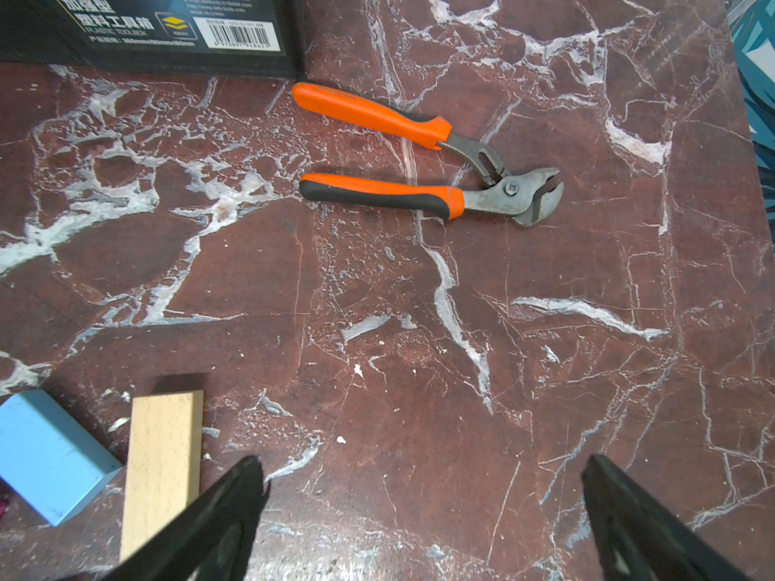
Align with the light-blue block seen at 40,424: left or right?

left

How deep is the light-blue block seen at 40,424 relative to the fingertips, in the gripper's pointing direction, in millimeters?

54

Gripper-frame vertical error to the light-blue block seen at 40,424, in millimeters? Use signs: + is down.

45

